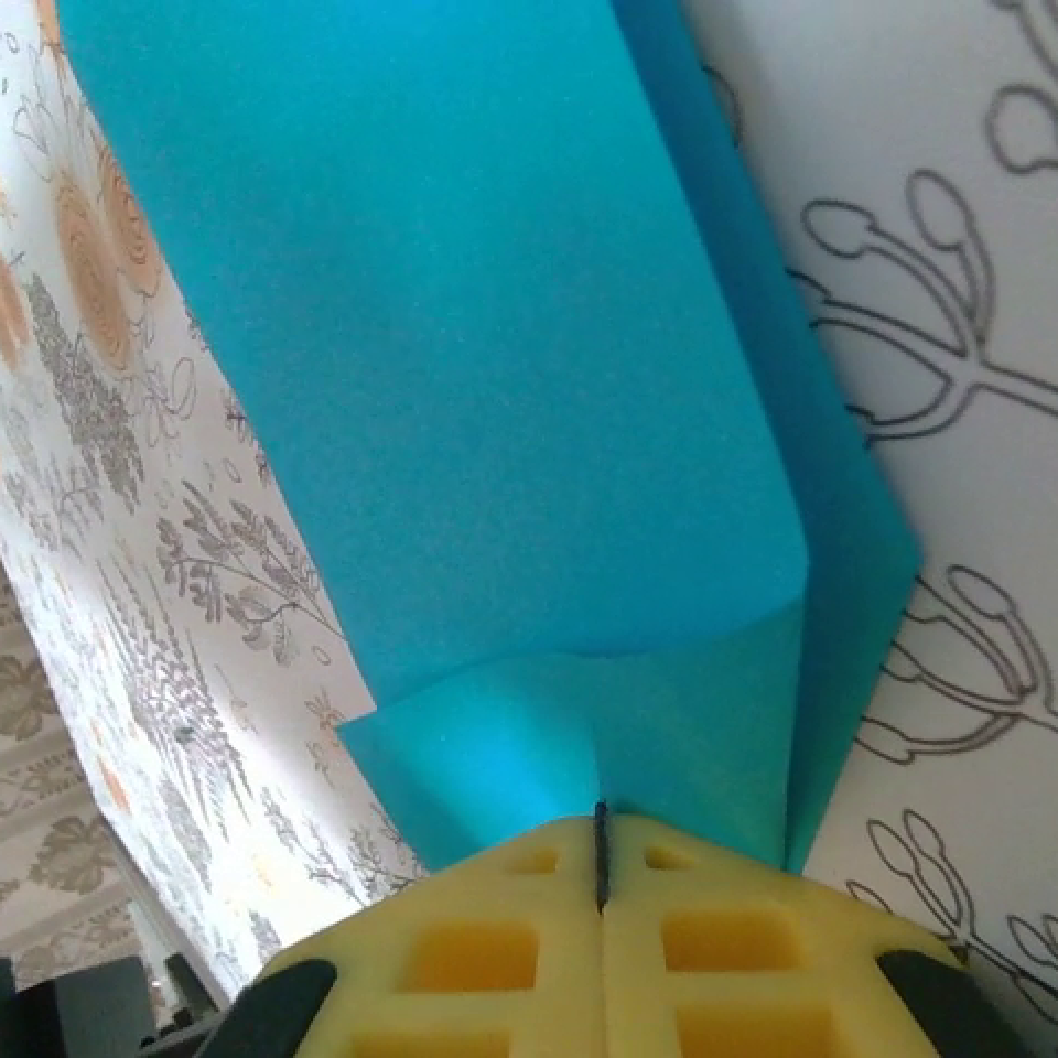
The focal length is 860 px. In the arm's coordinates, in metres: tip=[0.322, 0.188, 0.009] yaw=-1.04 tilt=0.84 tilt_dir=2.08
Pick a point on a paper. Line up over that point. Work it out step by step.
Paper: at (459, 331)
Where the gripper would land: (619, 847)
Error right in the image ~ -0.019 m
Error up in the image ~ 0.054 m
Image right, in the arm's axes = (cos(yaw), sin(yaw)) = (cos(-1.04), sin(-1.04)) = (0.506, -0.862)
Image up, in the arm's axes = (-sin(yaw), cos(yaw)) = (0.862, 0.506)
Move = error right * image right + error up * image up = -0.019 * (0.506, -0.862) + 0.054 * (0.862, 0.506) = (0.037, 0.044) m
Goal = tip + move = (0.322, 0.188) + (0.037, 0.044) = (0.359, 0.232) m
Distance to move = sqrt(0.037**2 + 0.044**2) = 0.057 m
Lined up before the move (within 0.02 m)? 0.057 >= 0.02, so no
